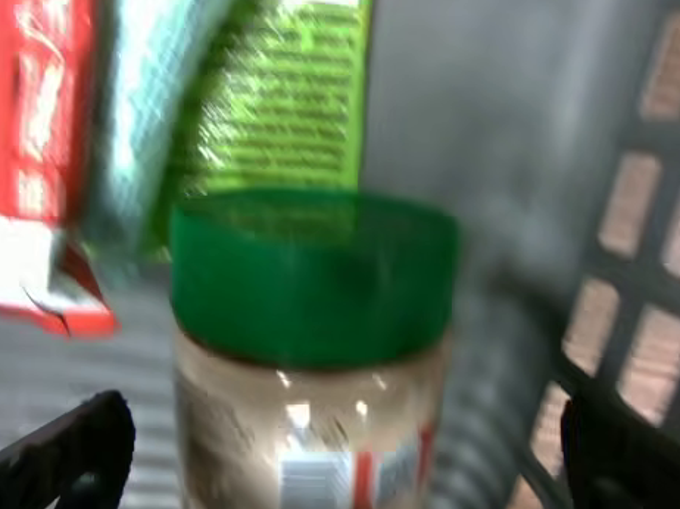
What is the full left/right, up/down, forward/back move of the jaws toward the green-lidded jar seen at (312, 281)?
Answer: 6 mm to the left, then 30 mm up, then 2 mm forward
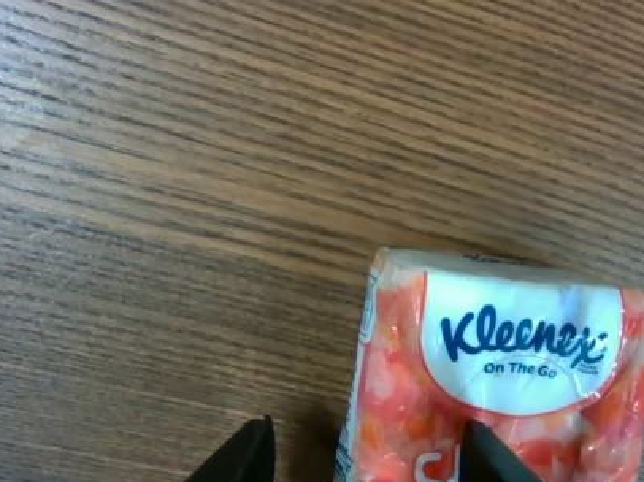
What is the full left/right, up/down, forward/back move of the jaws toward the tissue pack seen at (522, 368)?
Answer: 28 mm to the right, then 16 mm up, then 2 mm forward
